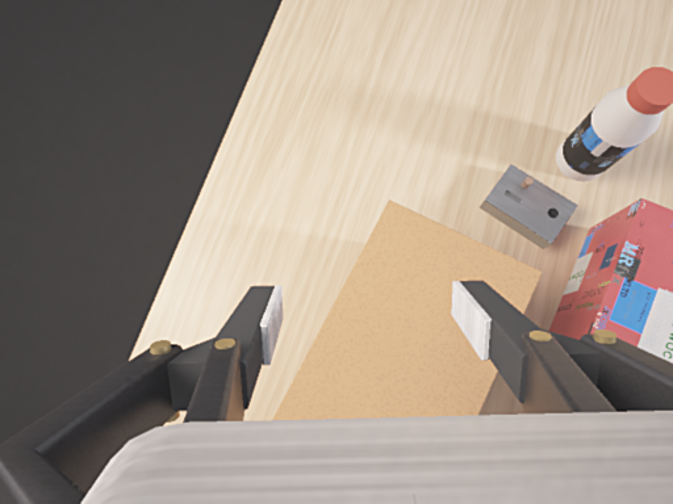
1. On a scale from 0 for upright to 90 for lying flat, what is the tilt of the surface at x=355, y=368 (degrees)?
90
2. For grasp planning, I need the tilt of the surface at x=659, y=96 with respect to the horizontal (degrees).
0
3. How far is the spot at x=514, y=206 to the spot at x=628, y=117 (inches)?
4
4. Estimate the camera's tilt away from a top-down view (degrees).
14
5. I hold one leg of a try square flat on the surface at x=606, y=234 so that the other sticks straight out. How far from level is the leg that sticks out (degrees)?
0
